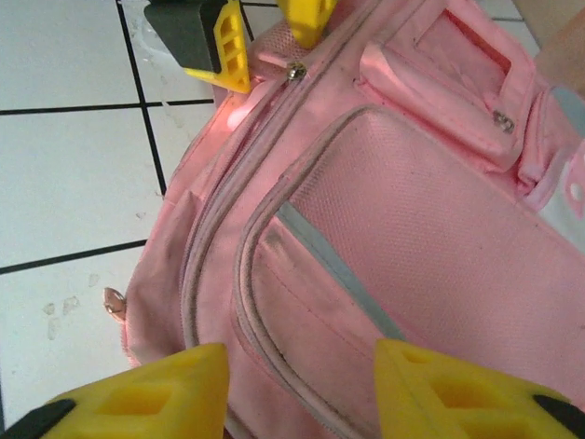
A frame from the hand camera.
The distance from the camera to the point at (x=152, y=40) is 27.9 centimetres.
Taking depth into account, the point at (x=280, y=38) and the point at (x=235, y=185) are 12.2 centimetres apart.
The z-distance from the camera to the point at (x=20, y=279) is 19.7 centimetres.
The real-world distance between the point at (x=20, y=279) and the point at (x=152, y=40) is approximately 19.2 centimetres.
